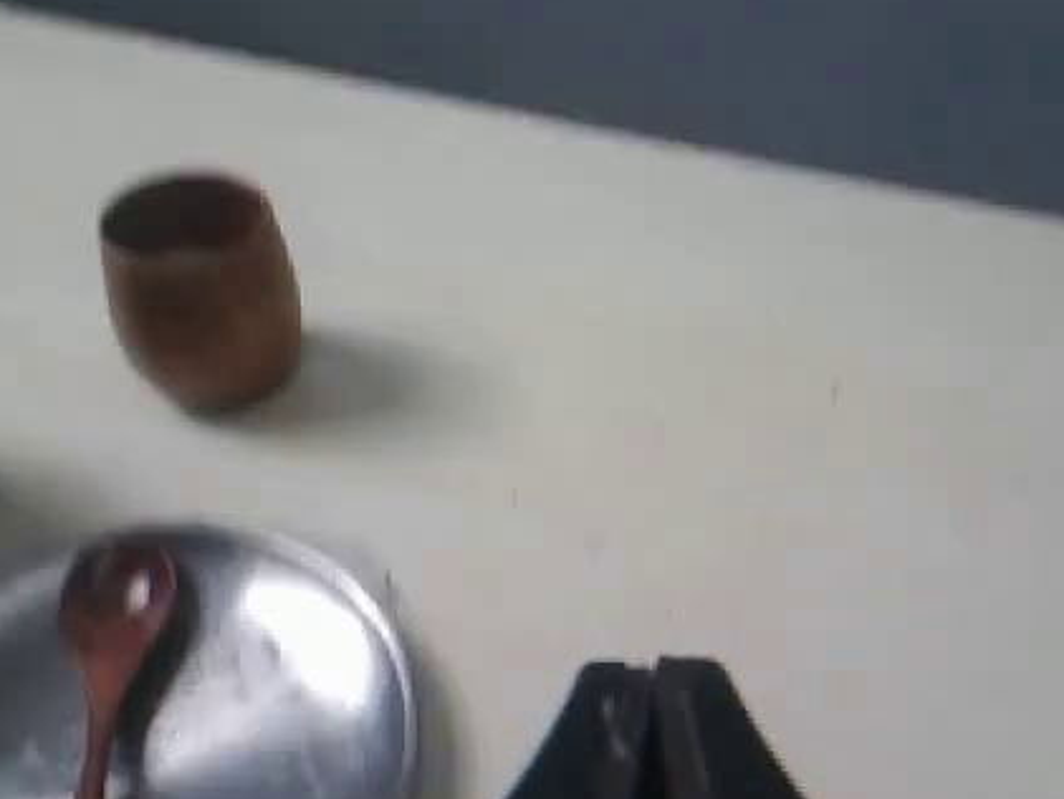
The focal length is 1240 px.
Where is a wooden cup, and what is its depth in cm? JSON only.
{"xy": [200, 284], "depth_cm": 47.9}
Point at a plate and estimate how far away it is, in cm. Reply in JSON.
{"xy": [264, 777], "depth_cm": 40.1}
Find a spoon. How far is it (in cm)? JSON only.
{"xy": [117, 600], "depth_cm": 43.9}
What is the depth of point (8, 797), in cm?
39.3
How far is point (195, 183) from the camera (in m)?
0.517
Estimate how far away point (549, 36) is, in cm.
92.0
